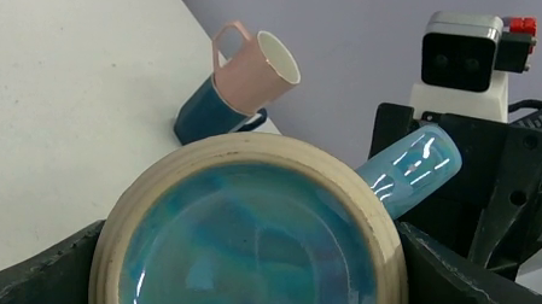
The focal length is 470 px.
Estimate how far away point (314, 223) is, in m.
0.122
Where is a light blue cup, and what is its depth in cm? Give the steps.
Location: (249, 284)
Endpoints: (118, 294), (376, 294)
Apparent size = 376 - 118 = 258 px
Actual size ≈ 6.4 cm
Distance from the camera = focal length * actual size / apparent size = 470 * 6.4 / 258 = 11.7 cm
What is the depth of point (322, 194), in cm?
12.0
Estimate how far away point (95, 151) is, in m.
0.573
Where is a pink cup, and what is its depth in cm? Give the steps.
Location: (262, 70)
Endpoints: (215, 86), (281, 41)
Apparent size = sqrt((281 - 215)^2 + (86 - 41)^2) = 80 px
Actual size ≈ 11.1 cm
Distance from the camera = focal length * actual size / apparent size = 470 * 11.1 / 80 = 65.2 cm
